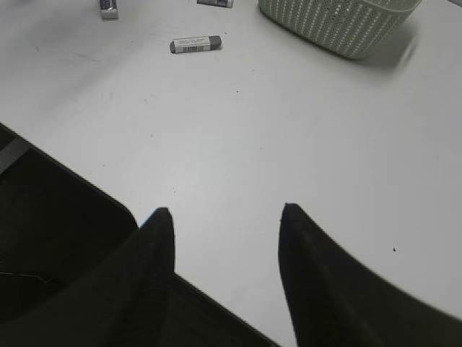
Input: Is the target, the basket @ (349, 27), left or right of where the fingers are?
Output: Relative to the gripper, the basket @ (349, 27) is on the right.
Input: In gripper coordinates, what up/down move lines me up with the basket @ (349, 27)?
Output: The up/down move of the end effector in its own frame that lines it up with the basket @ (349, 27) is 4.2 cm up.
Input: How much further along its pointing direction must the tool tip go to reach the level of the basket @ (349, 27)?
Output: Measured along the approach axis, the fingertips are short of the basket @ (349, 27) by 34.6 cm.
